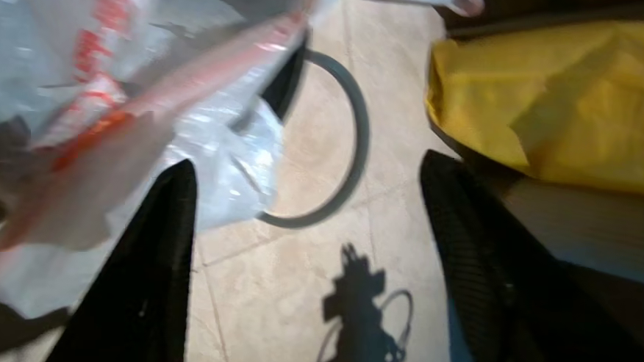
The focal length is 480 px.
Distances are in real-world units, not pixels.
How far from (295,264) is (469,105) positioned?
38.6 cm

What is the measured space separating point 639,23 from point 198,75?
0.601 meters

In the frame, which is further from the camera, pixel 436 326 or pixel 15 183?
pixel 436 326

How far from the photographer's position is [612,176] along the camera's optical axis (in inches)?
28.17

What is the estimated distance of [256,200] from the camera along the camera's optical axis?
0.320 m

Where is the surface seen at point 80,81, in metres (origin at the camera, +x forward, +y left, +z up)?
(0.239, 0.127, 0.052)

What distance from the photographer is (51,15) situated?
239 mm

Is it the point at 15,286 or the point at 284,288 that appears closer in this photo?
the point at 15,286

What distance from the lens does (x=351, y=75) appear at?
2.442ft

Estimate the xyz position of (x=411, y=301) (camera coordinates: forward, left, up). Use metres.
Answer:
(0.908, -0.162, -0.225)

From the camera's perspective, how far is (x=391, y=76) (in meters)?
0.800

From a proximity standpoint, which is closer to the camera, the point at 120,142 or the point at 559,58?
the point at 120,142

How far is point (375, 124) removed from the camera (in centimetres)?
79.0

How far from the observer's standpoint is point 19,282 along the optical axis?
25.1cm

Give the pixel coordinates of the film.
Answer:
[17,33]

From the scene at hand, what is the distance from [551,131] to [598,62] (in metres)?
0.133

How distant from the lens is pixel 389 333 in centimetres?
88.3

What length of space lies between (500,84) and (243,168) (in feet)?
1.896
